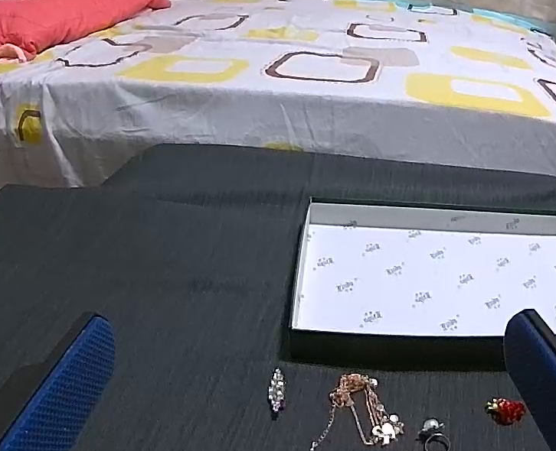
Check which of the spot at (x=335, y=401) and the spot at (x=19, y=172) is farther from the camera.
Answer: spot at (x=19, y=172)
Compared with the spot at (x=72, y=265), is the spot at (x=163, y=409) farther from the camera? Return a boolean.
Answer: false
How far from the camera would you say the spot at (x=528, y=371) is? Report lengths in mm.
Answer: 95
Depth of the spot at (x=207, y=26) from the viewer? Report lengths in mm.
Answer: 1312
